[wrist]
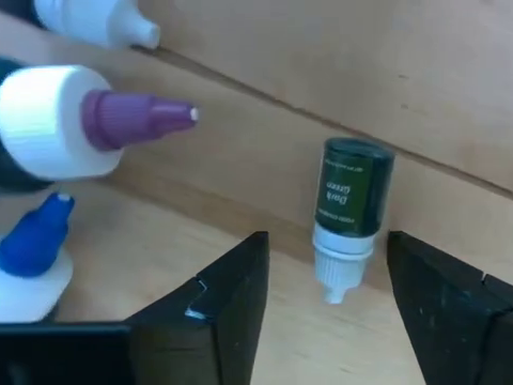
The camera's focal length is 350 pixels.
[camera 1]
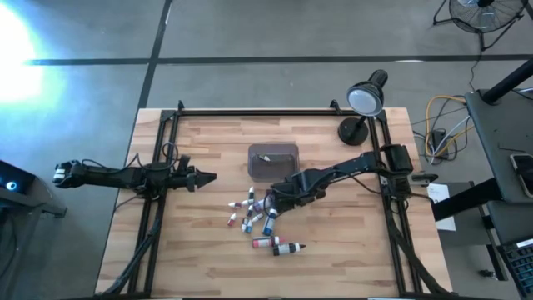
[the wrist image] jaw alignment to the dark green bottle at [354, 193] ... right: 0.2 centimeters and up: 2.5 centimeters
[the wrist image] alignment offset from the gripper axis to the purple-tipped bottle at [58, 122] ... left: 6.7 centimeters and up: 4.3 centimeters
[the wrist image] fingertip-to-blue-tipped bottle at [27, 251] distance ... 8.6 centimeters
